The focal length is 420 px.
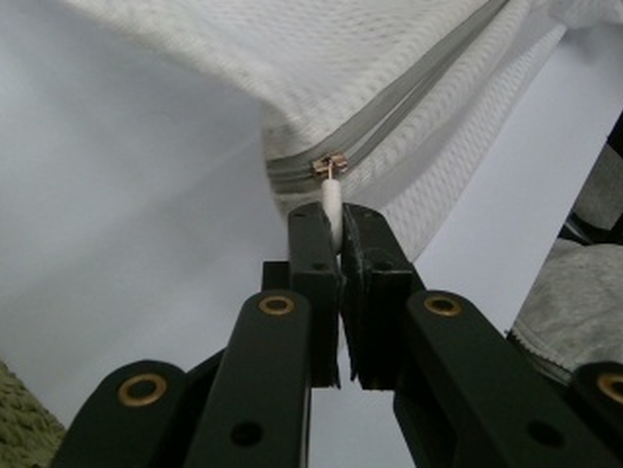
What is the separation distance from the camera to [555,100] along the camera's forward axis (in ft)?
1.013

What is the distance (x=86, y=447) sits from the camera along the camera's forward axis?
0.047 m

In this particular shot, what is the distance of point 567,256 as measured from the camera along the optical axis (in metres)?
0.274

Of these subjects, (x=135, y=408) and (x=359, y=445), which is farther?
(x=359, y=445)

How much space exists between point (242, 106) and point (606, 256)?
24.5cm

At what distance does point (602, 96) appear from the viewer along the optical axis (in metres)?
0.333

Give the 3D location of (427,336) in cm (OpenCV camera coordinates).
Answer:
(1.8, 1.6, 6.6)

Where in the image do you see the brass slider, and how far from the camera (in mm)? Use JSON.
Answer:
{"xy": [328, 166], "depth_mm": 128}

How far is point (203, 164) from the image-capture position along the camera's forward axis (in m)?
0.186

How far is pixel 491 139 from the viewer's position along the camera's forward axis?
26.2cm

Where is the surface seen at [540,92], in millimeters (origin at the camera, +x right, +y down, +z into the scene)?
(161, -100, 305)

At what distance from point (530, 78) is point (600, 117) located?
0.067 m

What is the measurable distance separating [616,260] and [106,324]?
0.976 feet

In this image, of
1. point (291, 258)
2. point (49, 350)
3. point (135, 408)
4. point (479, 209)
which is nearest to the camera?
point (135, 408)

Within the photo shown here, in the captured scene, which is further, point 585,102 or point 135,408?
point 585,102

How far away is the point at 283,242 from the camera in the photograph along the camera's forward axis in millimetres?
188

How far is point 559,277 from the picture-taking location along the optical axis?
0.267 metres

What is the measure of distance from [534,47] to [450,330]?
0.320 meters
